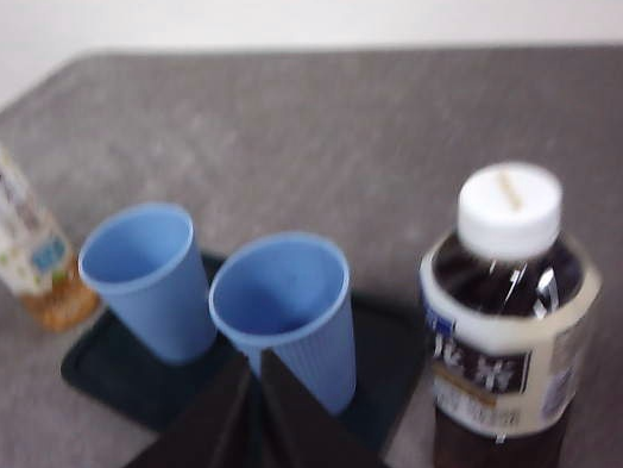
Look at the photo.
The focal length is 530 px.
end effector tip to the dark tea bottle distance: 10.8 centimetres
